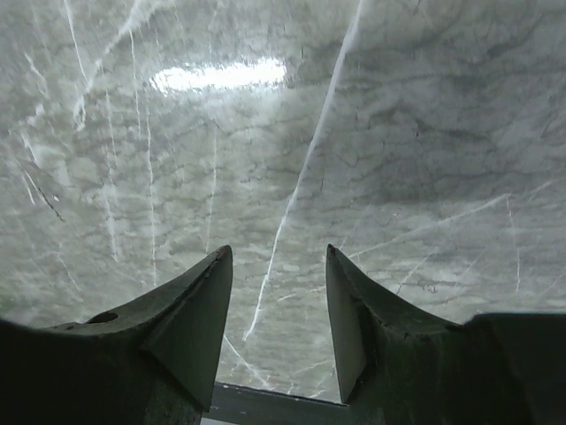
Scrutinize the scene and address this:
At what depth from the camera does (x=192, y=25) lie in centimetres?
12.5

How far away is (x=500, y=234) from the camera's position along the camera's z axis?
0.520 ft

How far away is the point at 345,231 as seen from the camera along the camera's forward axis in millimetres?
179

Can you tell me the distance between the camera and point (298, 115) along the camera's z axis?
141 mm

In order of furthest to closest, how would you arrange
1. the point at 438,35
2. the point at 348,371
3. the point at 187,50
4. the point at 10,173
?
the point at 10,173 → the point at 187,50 → the point at 438,35 → the point at 348,371

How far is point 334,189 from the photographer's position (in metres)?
0.162

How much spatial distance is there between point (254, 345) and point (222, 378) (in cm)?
10.0

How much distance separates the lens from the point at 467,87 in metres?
0.119

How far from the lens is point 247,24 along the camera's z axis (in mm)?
121

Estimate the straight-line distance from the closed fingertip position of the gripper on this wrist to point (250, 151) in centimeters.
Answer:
4.8

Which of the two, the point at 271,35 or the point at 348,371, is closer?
the point at 348,371

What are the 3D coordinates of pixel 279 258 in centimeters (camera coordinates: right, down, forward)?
(-0.6, 2.8, 20.5)

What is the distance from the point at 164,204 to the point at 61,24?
0.094 metres

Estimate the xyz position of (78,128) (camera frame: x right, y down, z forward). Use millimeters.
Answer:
(-105, -41, 171)

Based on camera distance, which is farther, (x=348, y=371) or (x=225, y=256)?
(x=225, y=256)

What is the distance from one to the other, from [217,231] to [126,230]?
0.213 ft

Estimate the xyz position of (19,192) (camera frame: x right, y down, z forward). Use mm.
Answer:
(-171, -12, 218)

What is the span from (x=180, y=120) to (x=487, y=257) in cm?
15.9

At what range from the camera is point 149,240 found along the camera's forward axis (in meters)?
0.222

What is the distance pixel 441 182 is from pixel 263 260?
0.363 feet

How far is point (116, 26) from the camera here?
132mm

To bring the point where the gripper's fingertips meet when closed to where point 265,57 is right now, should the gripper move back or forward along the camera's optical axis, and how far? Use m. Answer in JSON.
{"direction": "back", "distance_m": 0.022}

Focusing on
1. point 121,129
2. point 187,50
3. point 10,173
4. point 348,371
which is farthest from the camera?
point 10,173

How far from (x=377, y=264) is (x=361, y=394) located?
121 mm

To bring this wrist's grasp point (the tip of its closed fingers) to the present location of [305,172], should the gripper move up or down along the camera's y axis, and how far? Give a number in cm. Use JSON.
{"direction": "up", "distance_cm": 3.6}

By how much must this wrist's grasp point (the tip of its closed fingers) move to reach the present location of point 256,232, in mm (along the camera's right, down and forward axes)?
(-13, -6, 45)

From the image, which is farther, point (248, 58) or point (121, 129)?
point (121, 129)
